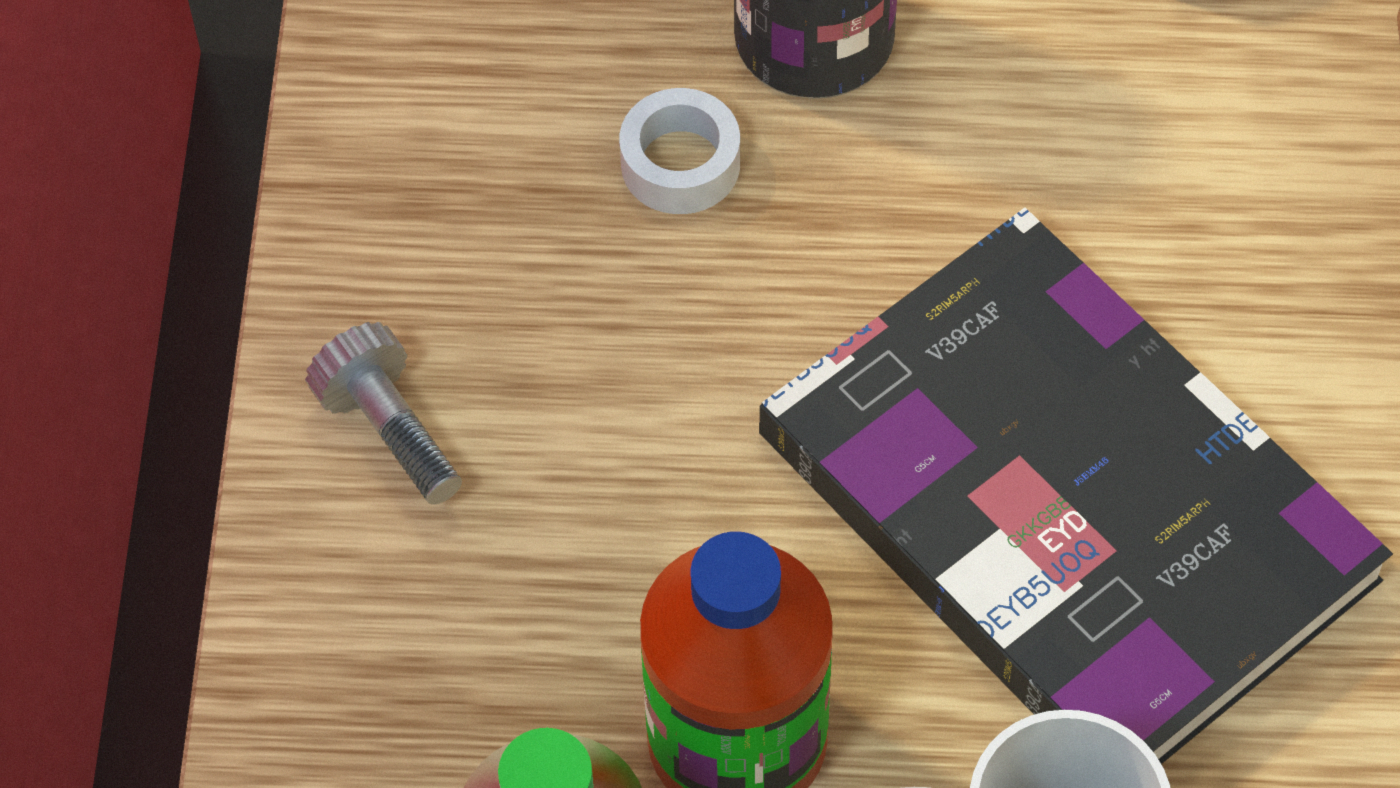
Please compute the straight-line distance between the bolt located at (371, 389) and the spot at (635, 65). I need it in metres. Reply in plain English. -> Best guess: 0.20 metres.
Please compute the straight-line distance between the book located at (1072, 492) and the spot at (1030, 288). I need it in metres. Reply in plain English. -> Best guess: 0.09 metres.
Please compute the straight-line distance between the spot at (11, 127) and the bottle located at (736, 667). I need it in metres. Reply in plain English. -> Best guess: 0.71 metres.
